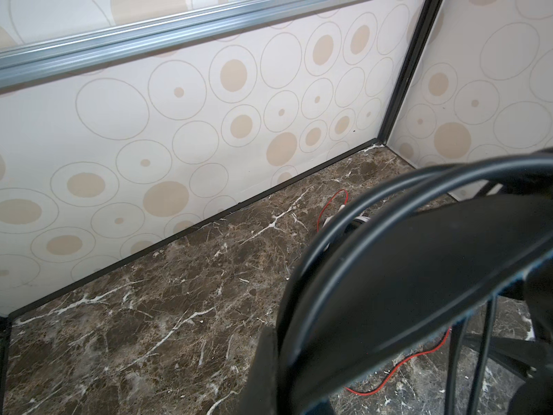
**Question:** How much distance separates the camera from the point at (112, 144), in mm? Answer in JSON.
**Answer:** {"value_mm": 442}

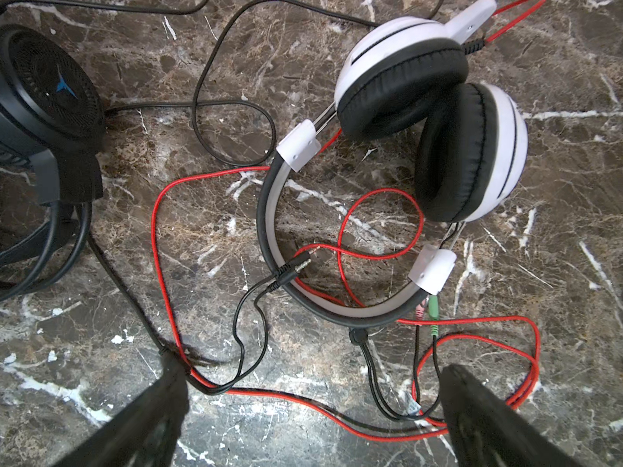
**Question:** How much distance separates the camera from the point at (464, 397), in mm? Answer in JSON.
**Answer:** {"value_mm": 80}

